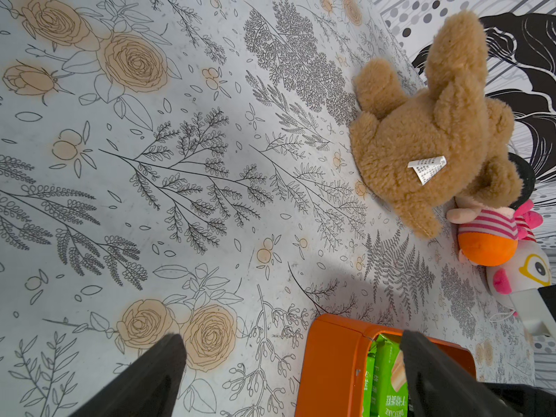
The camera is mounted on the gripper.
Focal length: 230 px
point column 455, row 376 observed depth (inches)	2.4
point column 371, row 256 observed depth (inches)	10.5
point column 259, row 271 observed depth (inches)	7.5
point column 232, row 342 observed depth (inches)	6.7
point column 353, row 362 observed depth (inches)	6.5
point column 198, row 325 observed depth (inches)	6.3
